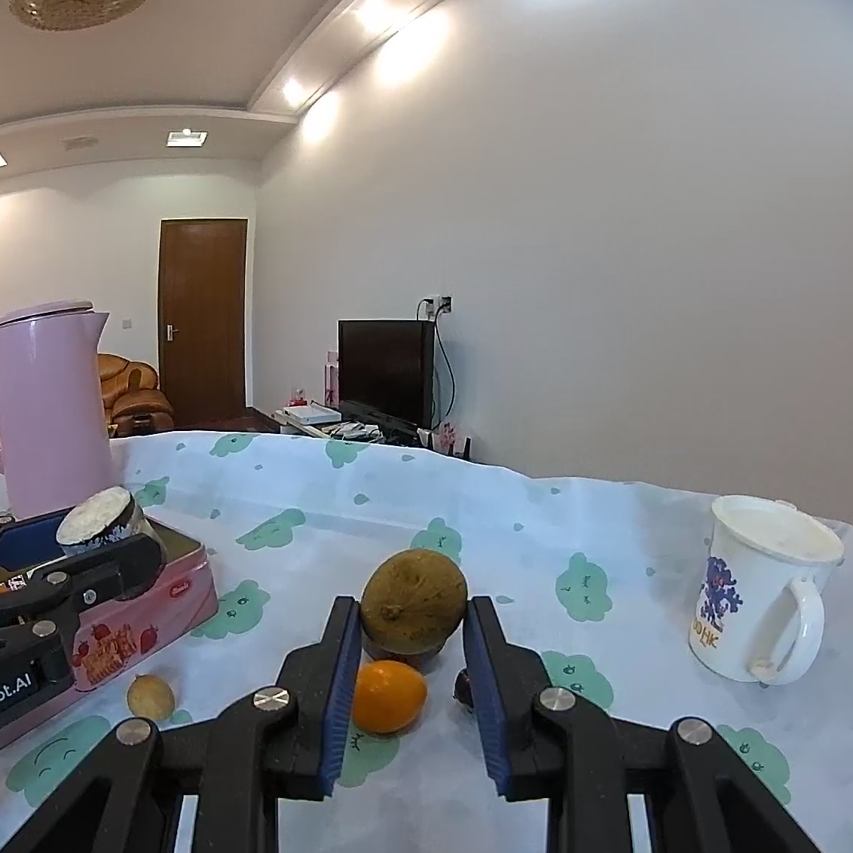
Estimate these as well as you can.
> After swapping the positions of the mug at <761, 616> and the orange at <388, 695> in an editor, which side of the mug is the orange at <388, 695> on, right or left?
right
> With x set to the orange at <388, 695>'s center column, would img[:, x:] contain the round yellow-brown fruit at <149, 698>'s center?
no
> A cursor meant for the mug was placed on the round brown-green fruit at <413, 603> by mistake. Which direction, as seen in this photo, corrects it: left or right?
right
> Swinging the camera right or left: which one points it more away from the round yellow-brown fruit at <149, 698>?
right
